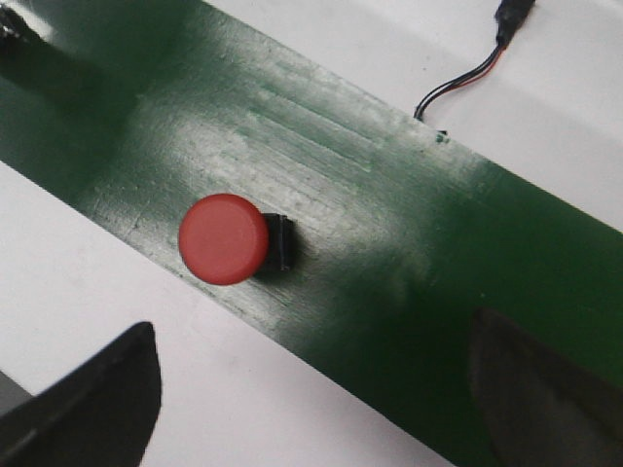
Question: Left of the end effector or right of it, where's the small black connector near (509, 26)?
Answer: right

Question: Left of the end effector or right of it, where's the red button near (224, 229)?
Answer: left

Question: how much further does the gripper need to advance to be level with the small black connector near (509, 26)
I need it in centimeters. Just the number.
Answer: 23.3

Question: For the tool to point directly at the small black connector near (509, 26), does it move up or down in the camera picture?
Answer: up

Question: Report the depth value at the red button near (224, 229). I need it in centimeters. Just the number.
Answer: 18.0

